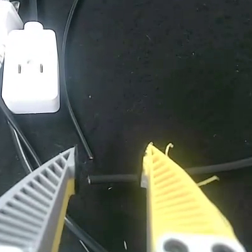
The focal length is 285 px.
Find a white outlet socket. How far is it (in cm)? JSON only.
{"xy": [32, 65], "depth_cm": 16.4}
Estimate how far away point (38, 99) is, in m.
0.16
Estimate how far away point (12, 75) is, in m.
0.16
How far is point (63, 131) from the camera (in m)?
0.18
